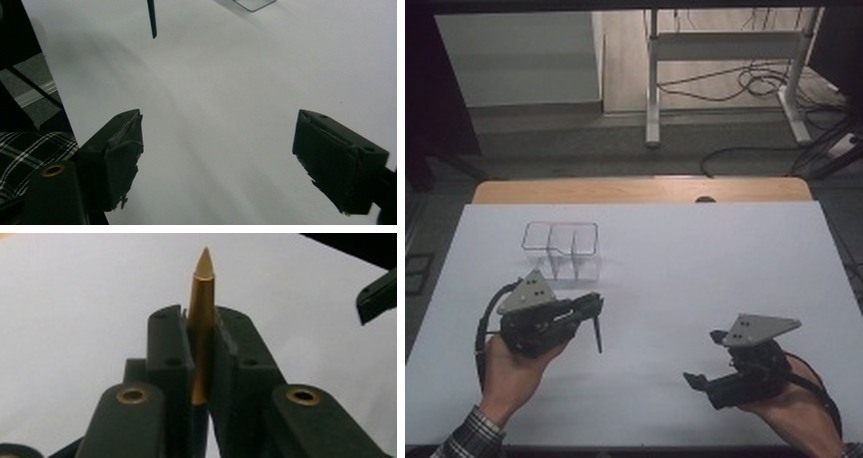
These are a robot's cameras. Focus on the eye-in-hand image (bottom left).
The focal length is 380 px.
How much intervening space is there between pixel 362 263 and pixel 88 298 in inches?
14.19

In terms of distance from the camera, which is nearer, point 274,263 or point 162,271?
point 162,271

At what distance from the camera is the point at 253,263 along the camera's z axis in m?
0.477

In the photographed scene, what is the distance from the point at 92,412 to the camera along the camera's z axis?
0.914 feet

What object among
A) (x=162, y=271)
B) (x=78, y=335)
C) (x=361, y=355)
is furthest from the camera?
(x=162, y=271)

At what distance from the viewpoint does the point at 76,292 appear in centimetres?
38.3

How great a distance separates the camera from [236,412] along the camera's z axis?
3.48 inches

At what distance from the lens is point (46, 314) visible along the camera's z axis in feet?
1.151

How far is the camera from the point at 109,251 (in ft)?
1.473

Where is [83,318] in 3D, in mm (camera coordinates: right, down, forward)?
(-108, -25, 355)

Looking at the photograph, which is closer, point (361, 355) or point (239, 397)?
point (239, 397)

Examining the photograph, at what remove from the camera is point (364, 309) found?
25.2 cm

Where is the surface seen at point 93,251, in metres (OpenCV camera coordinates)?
(-0.122, -0.108, 0.444)

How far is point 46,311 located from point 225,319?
29.0cm

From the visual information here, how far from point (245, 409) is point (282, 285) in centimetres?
38.5

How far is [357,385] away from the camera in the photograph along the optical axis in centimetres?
34.8

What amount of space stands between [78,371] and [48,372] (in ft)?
0.077

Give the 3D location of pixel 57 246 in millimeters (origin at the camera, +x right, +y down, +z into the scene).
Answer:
(-164, -114, 440)

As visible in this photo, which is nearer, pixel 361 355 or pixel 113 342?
pixel 113 342

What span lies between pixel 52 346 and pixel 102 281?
0.109 metres

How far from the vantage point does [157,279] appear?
42.0 centimetres

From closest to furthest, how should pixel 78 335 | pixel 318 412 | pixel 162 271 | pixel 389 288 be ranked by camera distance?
pixel 318 412 → pixel 389 288 → pixel 78 335 → pixel 162 271
